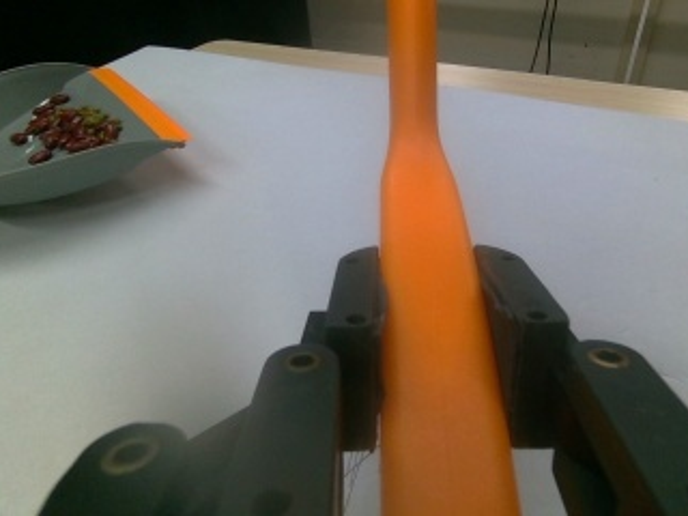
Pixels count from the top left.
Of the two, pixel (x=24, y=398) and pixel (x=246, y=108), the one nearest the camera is pixel (x=24, y=398).
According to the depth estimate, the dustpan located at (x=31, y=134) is 0.392 m from the camera.
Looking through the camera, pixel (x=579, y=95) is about 0.388 m away.
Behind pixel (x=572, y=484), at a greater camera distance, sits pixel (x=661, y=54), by 1.080 m.
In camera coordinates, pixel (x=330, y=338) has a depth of 0.077 m.
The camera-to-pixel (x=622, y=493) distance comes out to 0.049 m.
